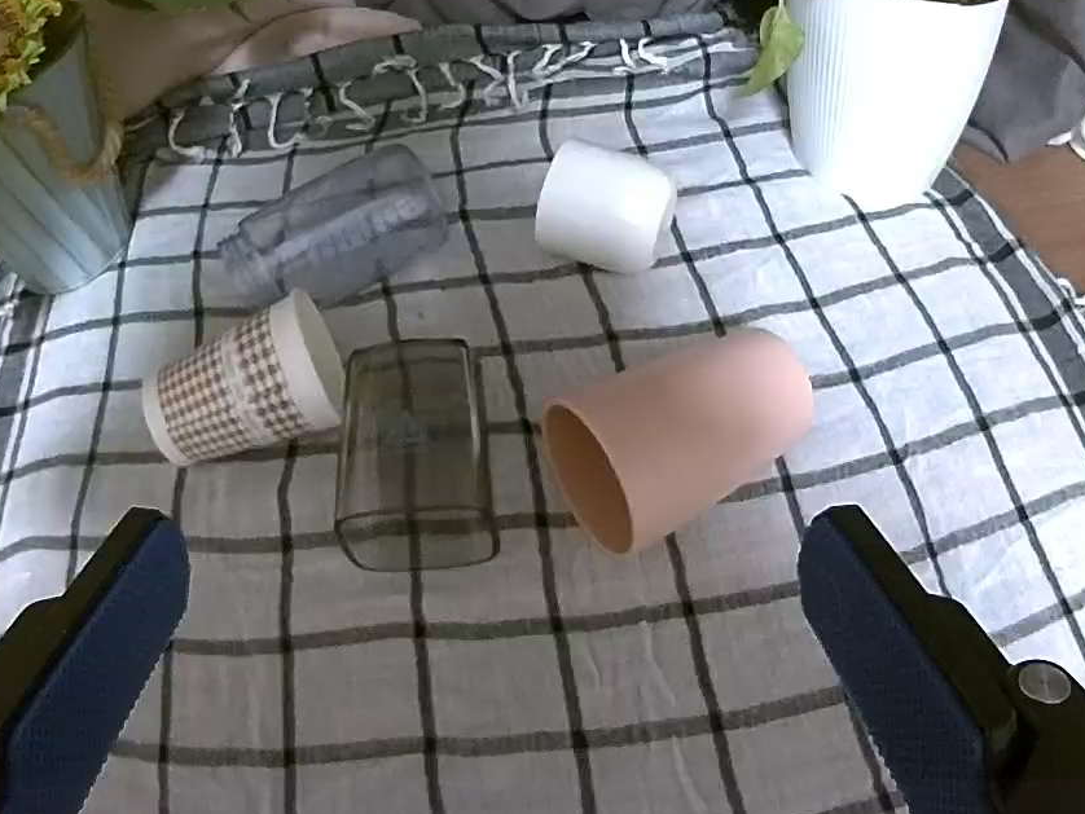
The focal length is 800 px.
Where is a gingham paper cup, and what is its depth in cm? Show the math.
Location: (268, 381)
Endpoints: (215, 340), (275, 443)
Apparent size = sqrt((275 - 215)^2 + (443 - 340)^2) = 119 px
True size: about 5.7 cm
Distance from the camera = focal length * true size / apparent size = 800 * 5.7 / 119 = 38.3 cm
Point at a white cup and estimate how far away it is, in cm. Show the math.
Location: (606, 205)
Endpoints: (541, 189), (669, 227)
Apparent size = sqrt((669 - 541)^2 + (227 - 189)^2) = 134 px
True size: about 7.2 cm
Distance from the camera = focal length * true size / apparent size = 800 * 7.2 / 134 = 43.0 cm
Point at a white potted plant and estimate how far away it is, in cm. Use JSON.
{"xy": [886, 18], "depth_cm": 37.0}
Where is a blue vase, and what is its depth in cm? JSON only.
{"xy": [60, 228], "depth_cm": 46.3}
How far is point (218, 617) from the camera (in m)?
0.331
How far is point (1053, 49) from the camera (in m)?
0.439
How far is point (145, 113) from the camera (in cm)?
56.8
